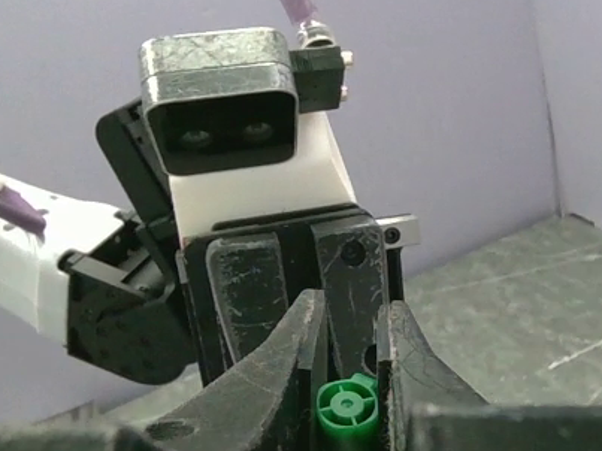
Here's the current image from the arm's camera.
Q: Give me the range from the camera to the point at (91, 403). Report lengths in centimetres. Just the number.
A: 85.7
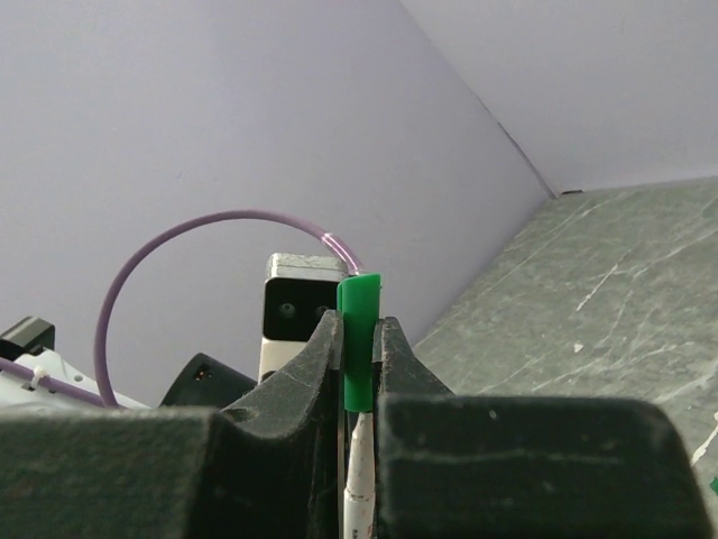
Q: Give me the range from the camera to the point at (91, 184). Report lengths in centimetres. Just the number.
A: 70.5
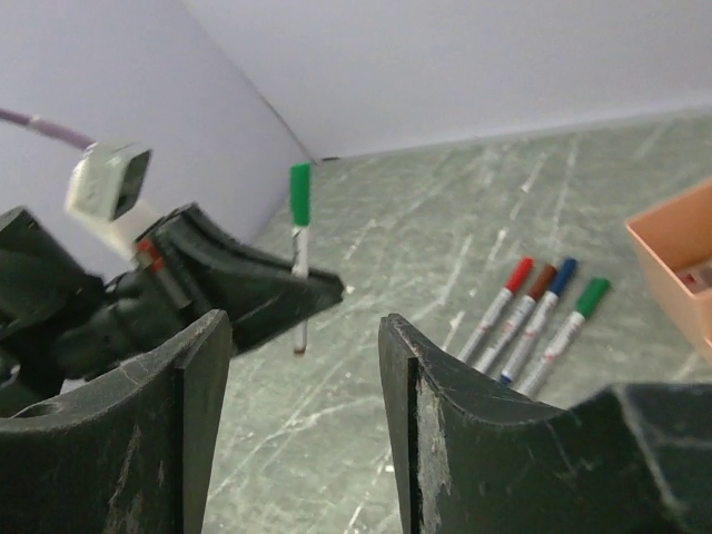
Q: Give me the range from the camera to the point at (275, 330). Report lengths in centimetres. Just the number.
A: 32.8
